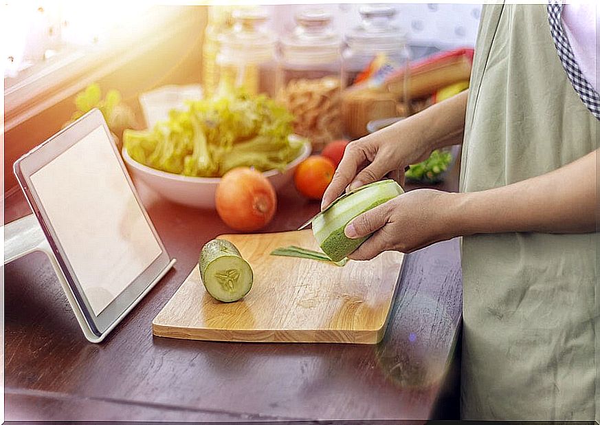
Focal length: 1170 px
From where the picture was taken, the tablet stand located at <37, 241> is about 1351mm away.
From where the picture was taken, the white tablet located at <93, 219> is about 1391mm away.
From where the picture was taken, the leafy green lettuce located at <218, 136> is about 1671mm away.
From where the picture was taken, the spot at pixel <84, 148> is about 1408mm away.
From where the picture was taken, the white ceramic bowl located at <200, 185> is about 1624mm away.
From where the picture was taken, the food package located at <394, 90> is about 1928mm away.
